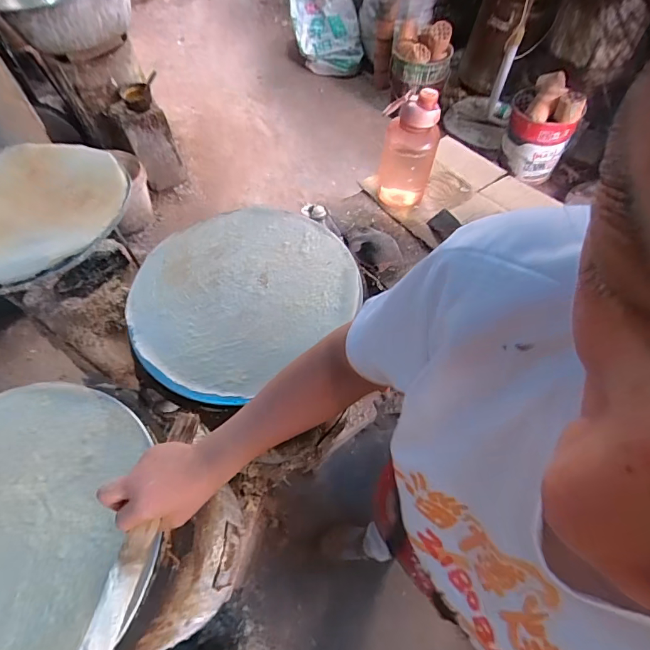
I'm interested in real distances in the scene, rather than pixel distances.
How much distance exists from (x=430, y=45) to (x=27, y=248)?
194.5 cm

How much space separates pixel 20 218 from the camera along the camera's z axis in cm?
77.7

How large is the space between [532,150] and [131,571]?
217.0cm

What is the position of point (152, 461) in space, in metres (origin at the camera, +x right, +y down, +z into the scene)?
(-0.184, 0.145, 0.434)

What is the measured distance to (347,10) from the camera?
228.0cm

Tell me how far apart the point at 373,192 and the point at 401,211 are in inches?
3.13

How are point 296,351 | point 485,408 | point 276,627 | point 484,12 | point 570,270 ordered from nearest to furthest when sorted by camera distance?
1. point 570,270
2. point 485,408
3. point 296,351
4. point 276,627
5. point 484,12

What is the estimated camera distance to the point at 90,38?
1760mm

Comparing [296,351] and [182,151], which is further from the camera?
[182,151]

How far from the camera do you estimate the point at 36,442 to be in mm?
530

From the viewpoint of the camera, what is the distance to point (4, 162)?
87.1cm

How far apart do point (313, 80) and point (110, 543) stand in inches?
106.37

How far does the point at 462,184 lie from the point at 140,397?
814 millimetres

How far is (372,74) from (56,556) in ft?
8.827

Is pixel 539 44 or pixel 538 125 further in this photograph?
pixel 539 44

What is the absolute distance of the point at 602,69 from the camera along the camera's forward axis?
6.113 feet

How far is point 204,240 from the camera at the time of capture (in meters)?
0.721

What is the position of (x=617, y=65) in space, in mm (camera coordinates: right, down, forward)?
(1325, -1177, 1854)

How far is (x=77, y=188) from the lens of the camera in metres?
0.801

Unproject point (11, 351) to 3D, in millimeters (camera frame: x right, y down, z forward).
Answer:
(-1242, 103, 1620)

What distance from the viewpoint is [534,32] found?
6.151 ft

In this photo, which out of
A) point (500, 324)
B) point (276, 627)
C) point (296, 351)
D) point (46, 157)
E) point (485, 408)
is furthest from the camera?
point (276, 627)

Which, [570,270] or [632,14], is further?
[632,14]
